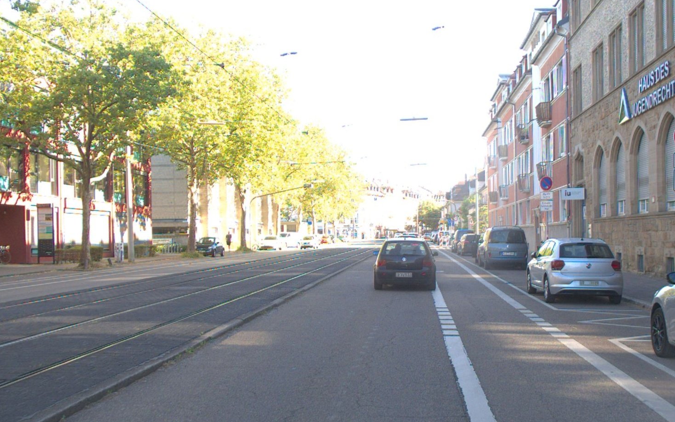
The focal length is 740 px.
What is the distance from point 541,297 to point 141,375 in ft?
40.2

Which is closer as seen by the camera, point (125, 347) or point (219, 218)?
point (125, 347)

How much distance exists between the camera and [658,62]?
73.9 feet

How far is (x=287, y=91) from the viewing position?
69.9 metres

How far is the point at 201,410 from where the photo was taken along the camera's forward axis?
649cm

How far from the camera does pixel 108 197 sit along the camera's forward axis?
173 ft

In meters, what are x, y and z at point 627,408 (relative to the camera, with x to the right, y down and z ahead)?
(2.61, 1.69, 6.48)

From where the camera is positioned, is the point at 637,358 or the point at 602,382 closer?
the point at 602,382

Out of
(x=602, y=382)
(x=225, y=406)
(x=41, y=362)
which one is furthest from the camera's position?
(x=41, y=362)

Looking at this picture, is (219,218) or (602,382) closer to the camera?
(602,382)

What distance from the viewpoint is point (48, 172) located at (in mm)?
45271

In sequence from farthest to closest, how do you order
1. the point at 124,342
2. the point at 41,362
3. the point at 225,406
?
the point at 124,342 → the point at 41,362 → the point at 225,406

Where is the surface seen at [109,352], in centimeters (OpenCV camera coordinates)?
(-270, 161, 895)

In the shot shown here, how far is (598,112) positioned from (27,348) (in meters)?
25.8

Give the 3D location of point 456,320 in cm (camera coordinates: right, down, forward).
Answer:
(211, 185, 1304)

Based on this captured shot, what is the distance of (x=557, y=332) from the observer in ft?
37.8

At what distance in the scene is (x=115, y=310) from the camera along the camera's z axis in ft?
46.9

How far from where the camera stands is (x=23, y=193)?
1628 inches

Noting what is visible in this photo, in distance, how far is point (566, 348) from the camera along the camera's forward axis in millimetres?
9891

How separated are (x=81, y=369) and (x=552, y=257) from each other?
11.7m

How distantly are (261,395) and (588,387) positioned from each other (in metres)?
3.28

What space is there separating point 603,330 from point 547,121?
30.1 metres

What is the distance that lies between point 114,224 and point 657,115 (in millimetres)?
39709
